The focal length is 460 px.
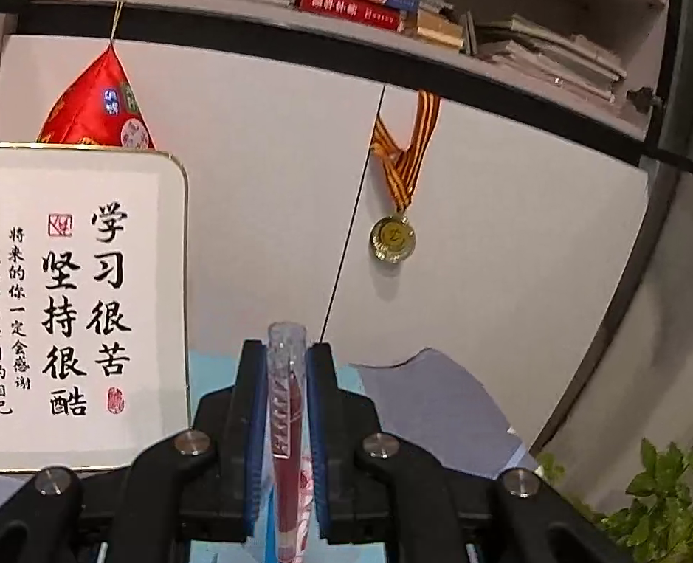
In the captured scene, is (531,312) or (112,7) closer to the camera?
(112,7)

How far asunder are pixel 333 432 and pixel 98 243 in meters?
0.263

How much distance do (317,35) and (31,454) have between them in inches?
21.66

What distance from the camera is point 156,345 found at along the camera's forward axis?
0.310 metres

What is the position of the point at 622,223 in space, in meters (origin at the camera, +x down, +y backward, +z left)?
(-0.090, -0.697, -0.497)

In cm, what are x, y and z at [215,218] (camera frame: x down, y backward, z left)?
(-8.2, -57.4, 17.1)

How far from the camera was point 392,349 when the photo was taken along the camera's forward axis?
0.717 m

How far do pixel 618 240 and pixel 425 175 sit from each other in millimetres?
412

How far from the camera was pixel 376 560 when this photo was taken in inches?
11.55

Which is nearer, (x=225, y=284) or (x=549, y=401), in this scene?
(x=225, y=284)

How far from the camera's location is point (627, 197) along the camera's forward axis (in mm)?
676

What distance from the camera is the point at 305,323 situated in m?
0.668

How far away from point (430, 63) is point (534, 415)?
713mm

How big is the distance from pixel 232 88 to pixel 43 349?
38.0 centimetres

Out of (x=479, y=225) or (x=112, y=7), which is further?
(x=479, y=225)

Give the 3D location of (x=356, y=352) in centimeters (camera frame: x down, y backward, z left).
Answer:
(11.1, -70.7, -1.6)

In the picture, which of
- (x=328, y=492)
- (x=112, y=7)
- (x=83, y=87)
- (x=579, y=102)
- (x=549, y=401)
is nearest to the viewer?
(x=328, y=492)

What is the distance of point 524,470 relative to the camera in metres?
0.076

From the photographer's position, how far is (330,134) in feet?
1.809

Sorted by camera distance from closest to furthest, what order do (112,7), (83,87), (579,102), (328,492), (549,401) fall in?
(328,492)
(83,87)
(112,7)
(579,102)
(549,401)

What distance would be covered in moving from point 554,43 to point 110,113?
2.338ft

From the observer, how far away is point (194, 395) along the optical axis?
1.320 feet

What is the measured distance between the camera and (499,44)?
0.686 m
